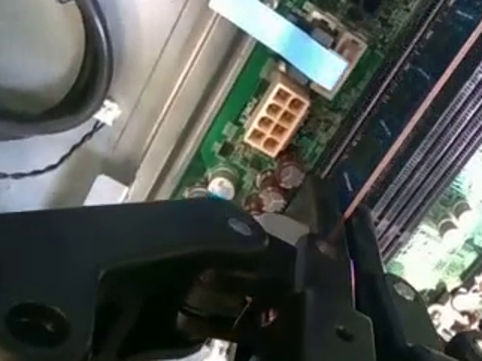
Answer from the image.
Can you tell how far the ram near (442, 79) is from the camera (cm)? It's about 13.8cm away.
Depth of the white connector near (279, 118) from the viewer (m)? Its depth is about 0.153m.
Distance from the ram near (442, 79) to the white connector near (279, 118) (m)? Best guess: 0.042m.
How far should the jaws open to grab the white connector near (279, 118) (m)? The white connector near (279, 118): about 0.012m.
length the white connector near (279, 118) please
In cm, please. 2.0cm, roughly.
